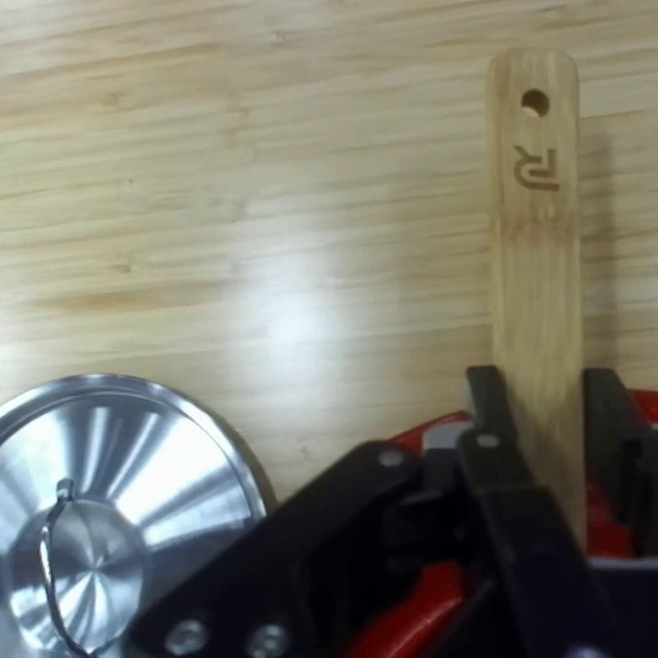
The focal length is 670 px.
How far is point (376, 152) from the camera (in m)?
0.218
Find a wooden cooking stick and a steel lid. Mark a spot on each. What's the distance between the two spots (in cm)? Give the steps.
Wooden cooking stick: at (538, 357), depth ≈ 15.8 cm
Steel lid: at (95, 492), depth ≈ 20.4 cm
Offset across the image ≈ 13.4 cm
Depth offset = 20.4 − 15.8 = 4.6 cm
Straight-line distance = √(offset across the image² + depth offset²) = √(13.4² + 4.6²) = 14.2 cm
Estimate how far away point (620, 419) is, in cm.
14.1
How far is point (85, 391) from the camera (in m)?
0.213
